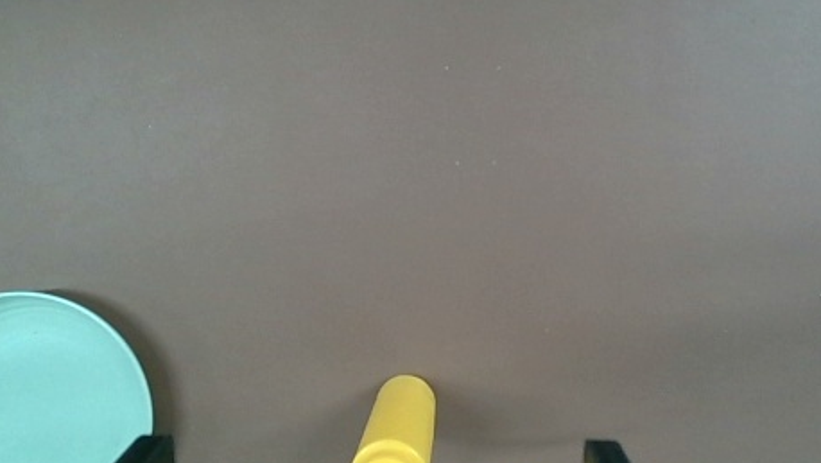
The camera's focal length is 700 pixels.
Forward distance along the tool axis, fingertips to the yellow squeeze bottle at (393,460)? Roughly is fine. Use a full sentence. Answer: Along the tool axis, the yellow squeeze bottle at (393,460) sits beyond the tool tip by 23 cm.
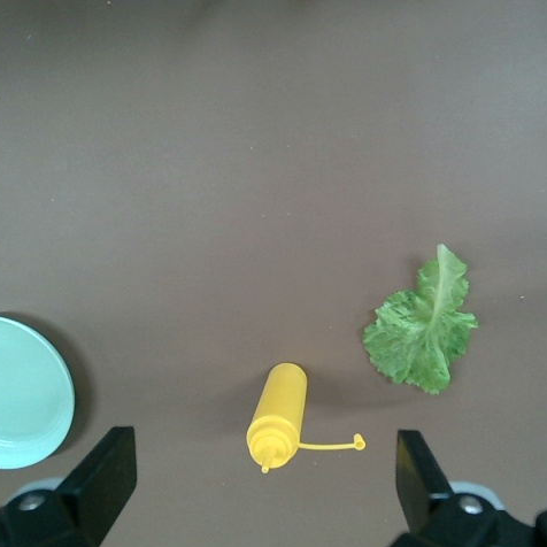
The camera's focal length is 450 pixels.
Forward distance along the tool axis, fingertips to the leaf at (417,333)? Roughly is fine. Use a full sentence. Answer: Along the tool axis, the leaf at (417,333) sits beyond the tool tip by 33 cm.
